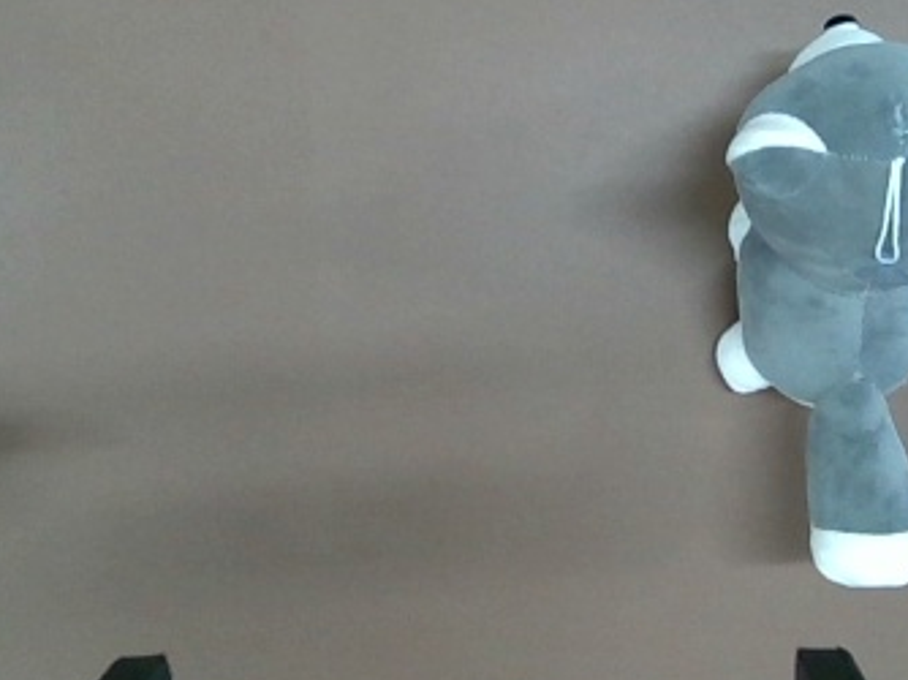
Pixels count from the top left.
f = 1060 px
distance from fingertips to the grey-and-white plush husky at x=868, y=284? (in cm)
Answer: around 35.5 centimeters
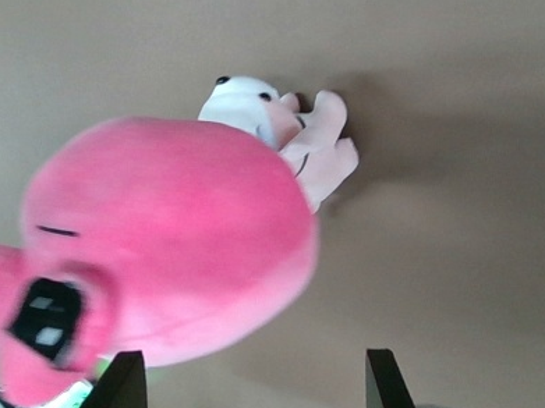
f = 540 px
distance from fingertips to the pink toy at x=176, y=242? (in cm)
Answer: around 13.2 centimeters
